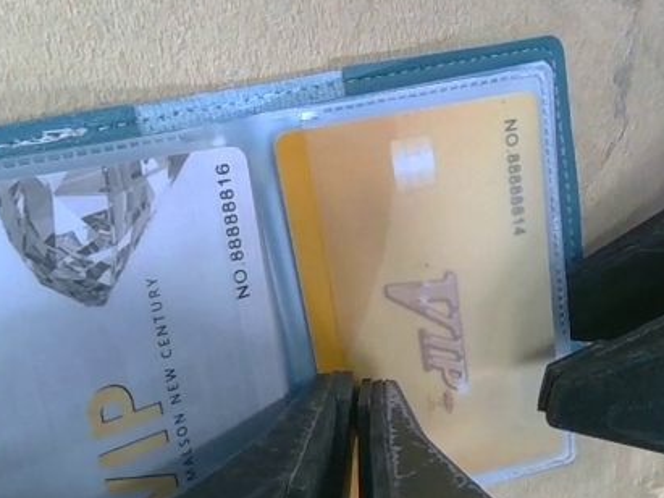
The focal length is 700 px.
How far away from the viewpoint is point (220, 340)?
0.14m

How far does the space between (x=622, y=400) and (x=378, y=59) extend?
0.281ft

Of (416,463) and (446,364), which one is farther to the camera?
(446,364)

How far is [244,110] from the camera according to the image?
0.14m

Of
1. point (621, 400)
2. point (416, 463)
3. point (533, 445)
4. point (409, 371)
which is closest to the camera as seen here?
point (416, 463)

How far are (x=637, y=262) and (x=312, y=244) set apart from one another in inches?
2.86

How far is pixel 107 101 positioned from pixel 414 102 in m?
0.06

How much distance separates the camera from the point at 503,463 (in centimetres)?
17.5

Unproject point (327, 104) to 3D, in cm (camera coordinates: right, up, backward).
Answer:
(-0.1, 2.9, -14.0)

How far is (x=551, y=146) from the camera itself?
0.16 m

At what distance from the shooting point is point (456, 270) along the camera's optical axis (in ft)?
0.51

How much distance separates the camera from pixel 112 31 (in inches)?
5.04

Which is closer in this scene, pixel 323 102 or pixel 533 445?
pixel 323 102

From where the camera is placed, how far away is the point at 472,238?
0.504 feet

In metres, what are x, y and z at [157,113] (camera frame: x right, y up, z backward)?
(-0.031, 0.024, -0.131)

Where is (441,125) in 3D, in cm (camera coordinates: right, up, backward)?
(2.4, 2.6, -14.7)

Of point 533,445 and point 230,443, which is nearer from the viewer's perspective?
point 230,443

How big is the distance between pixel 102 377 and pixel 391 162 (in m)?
0.07

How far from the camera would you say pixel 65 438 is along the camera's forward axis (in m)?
0.13

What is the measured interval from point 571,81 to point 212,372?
0.11 m

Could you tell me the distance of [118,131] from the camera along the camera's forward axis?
5.08 inches

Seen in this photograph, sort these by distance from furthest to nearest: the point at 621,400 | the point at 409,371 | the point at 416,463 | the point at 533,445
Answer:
the point at 533,445, the point at 409,371, the point at 621,400, the point at 416,463
